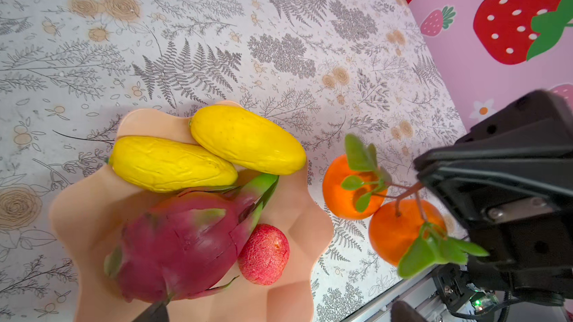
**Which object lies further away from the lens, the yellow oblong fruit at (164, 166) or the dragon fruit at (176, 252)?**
The yellow oblong fruit is more distant.

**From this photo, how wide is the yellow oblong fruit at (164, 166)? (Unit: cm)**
Close to 4.5 centimeters.

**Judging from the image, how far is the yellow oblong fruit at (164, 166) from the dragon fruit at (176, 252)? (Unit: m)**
Roughly 0.077 meters in a straight line.

